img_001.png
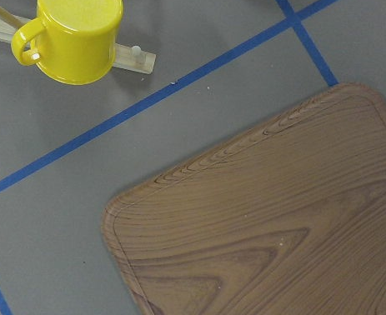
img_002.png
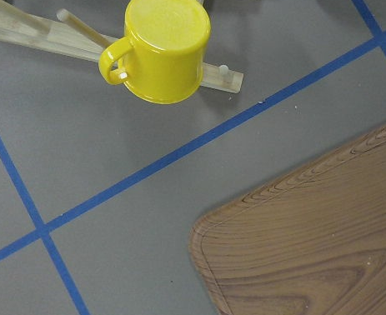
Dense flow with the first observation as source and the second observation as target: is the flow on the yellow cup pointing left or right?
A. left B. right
B

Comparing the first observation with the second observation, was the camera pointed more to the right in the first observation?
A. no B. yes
B

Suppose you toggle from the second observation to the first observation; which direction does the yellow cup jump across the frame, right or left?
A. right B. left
B

